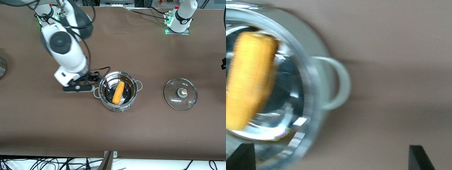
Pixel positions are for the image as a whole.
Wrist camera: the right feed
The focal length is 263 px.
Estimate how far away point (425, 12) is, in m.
0.438
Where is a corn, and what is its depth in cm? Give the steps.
Position in the image: (250, 78)
Edge pixels: (237, 130), (261, 34)
Apparent size = √((261 − 237)² + (130 − 34)²) = 99 px
Physical size ≈ 14.7 cm
Depth = focal length × physical size ÷ apparent size = 263 × 14.7 ÷ 99 = 39.1 cm
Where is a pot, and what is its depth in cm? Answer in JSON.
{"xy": [315, 96], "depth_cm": 32.8}
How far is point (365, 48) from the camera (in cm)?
45.1
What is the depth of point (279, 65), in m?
0.410
